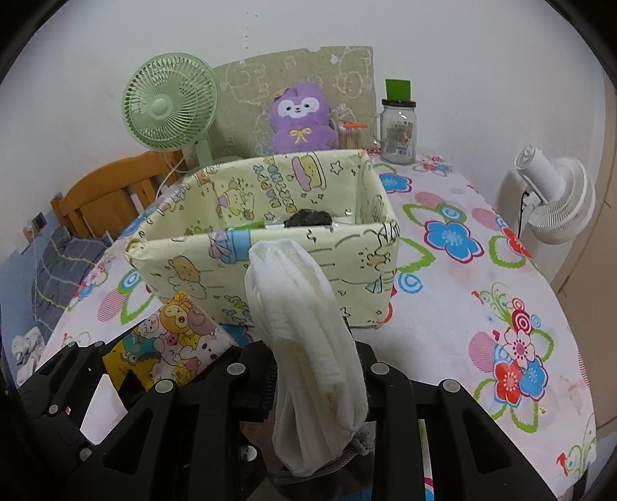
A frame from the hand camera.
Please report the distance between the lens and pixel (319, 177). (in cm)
24.5
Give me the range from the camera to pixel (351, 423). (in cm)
5.7
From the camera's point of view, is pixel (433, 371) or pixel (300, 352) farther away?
pixel (433, 371)
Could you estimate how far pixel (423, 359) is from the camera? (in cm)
15.6
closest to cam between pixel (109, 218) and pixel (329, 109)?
pixel (329, 109)
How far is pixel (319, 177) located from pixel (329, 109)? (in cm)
32.7
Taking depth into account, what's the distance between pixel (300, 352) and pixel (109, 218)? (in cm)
107.9
